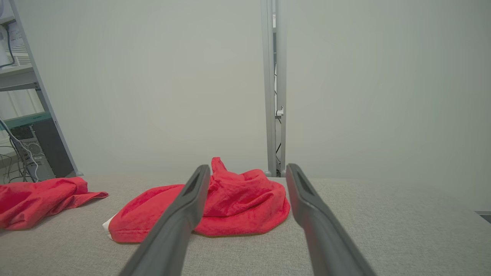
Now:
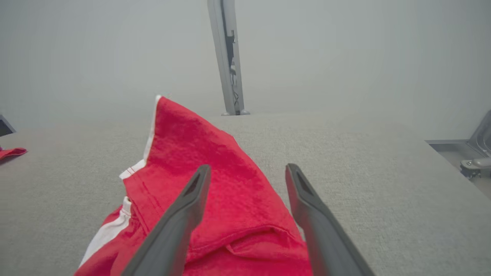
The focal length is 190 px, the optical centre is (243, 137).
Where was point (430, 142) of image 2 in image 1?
[481, 213]
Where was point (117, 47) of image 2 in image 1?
[183, 111]
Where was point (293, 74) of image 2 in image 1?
[333, 140]
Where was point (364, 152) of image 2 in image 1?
[429, 226]
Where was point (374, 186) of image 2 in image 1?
[447, 261]
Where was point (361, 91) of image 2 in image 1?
[401, 159]
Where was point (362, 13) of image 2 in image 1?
[398, 93]
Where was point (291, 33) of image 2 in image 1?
[332, 107]
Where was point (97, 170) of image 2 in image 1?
hidden
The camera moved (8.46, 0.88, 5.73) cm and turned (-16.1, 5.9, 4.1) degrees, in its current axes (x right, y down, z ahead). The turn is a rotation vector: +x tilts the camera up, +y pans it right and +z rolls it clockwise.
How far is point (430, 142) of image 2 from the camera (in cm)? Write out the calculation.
Match in image 1: (481, 213)
Lens distortion: too large to triangulate
Depth by eye ≈ 76.5 cm
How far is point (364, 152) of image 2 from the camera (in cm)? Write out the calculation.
Match in image 1: (429, 226)
Lens distortion: too large to triangulate
Depth by eye ≈ 27.9 cm
